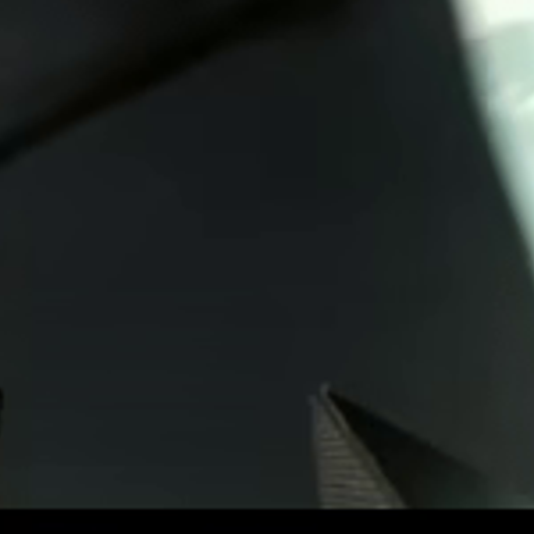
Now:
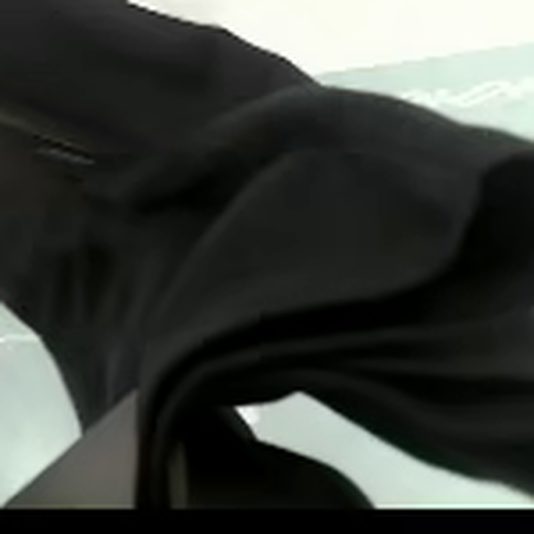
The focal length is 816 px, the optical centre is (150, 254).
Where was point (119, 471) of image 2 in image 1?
on the gripper
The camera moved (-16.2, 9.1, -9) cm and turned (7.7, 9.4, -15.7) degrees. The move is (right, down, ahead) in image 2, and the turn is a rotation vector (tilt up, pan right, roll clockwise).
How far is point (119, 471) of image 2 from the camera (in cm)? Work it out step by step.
Match in image 1: it moves with the camera, so can't triangulate
Estimated depth ≈ 14.5 cm
